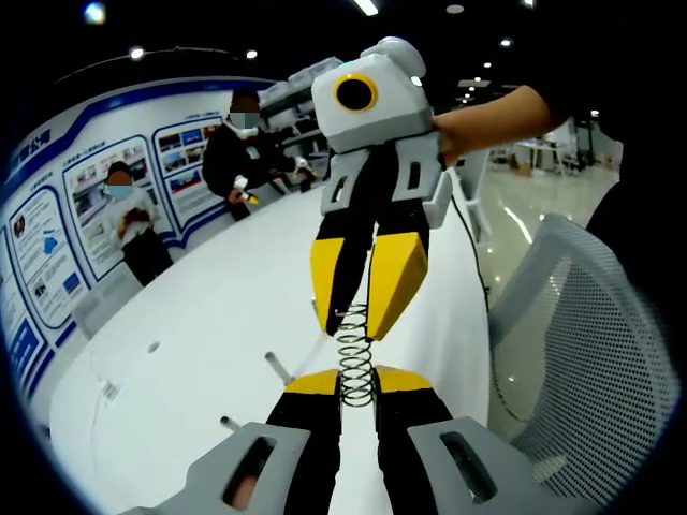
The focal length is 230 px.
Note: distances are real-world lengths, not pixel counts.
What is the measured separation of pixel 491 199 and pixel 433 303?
3073 mm

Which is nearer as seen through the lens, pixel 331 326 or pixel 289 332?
pixel 331 326

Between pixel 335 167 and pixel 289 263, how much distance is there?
0.42 meters

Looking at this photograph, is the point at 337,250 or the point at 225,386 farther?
the point at 225,386

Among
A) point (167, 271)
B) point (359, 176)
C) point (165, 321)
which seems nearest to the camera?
point (359, 176)

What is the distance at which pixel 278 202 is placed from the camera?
1.40 m

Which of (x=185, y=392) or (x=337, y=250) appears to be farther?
(x=185, y=392)

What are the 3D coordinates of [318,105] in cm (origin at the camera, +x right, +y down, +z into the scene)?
(-2.1, -10.6, 12.6)

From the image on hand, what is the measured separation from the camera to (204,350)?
32.3 centimetres

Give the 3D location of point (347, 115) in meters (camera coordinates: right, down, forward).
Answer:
(-0.002, -0.095, 0.125)

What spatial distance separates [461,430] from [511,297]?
0.26 meters

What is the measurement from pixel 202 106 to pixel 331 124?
2773 millimetres

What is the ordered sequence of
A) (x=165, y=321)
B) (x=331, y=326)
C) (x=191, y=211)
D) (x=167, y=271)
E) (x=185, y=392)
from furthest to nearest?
1. (x=191, y=211)
2. (x=167, y=271)
3. (x=165, y=321)
4. (x=185, y=392)
5. (x=331, y=326)

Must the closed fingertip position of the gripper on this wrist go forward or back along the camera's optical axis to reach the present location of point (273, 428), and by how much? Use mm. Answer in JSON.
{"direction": "back", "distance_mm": 62}

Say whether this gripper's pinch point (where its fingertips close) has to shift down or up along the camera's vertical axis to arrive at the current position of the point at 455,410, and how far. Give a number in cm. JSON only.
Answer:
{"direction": "down", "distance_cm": 8.9}

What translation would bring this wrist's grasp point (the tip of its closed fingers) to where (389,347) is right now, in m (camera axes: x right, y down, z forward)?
(0.046, 0.048, 0.156)

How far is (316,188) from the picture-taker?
1507 millimetres

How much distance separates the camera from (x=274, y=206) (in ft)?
4.22

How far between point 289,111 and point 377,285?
367.1 cm

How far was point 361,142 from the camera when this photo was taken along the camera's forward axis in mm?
145

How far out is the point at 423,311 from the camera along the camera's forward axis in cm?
31.0

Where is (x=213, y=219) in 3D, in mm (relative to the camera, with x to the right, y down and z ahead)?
(-1475, -470, 2108)

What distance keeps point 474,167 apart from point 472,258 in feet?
2.60

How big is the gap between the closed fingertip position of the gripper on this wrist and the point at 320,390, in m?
0.04

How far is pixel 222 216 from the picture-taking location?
2224 millimetres

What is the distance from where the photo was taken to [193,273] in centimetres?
66.6

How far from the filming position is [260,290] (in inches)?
18.35
